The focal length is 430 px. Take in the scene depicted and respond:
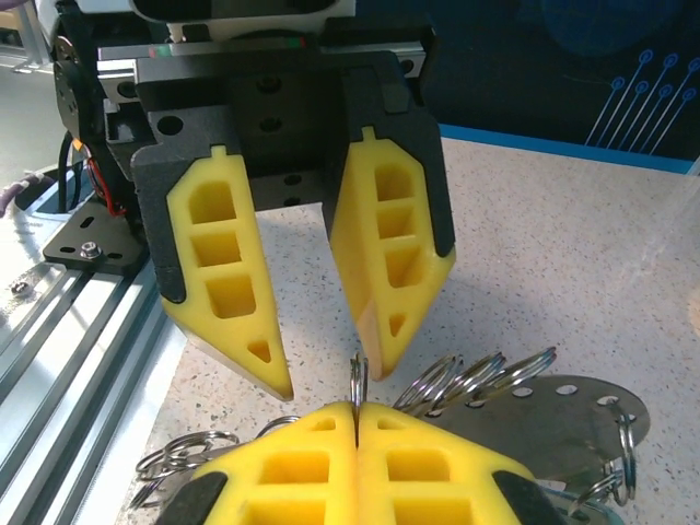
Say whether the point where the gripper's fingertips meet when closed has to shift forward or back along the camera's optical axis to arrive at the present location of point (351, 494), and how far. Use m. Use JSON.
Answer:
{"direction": "back", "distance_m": 0.034}

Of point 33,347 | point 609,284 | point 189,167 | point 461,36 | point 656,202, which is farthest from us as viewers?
point 461,36

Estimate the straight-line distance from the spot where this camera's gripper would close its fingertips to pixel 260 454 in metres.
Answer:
0.029

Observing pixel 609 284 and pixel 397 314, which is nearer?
pixel 397 314

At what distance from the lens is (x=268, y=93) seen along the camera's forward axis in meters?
0.119

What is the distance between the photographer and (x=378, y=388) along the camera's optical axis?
0.279 m

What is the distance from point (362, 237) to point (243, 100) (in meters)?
0.051

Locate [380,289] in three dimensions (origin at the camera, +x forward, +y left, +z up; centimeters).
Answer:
(11.2, -0.7, -0.6)

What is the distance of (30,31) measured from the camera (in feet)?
1.930

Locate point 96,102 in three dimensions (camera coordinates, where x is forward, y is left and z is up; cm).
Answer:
(28.8, 17.3, 11.2)

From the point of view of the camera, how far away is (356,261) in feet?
0.408

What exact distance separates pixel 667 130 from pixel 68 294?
0.815 metres

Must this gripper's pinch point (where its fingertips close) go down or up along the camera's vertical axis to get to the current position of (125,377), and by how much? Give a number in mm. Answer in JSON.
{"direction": "down", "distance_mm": 34}

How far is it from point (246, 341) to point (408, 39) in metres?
0.102

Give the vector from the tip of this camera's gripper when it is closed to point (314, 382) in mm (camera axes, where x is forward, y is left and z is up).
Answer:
(184, 25, -40)

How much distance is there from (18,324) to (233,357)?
0.256 metres

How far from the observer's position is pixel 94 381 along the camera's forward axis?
0.257 meters

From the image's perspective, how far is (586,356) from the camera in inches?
12.89

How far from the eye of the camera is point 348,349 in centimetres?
30.1

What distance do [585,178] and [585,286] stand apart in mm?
241

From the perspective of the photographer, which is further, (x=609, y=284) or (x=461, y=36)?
(x=461, y=36)

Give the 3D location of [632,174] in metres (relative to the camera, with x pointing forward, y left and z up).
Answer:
(0.598, -0.396, 0.130)

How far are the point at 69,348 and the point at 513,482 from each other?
11.51 inches

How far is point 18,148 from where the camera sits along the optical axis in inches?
17.05

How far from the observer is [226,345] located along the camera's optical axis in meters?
0.103

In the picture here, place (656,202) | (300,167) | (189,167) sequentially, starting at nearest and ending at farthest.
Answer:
(189,167) → (300,167) → (656,202)
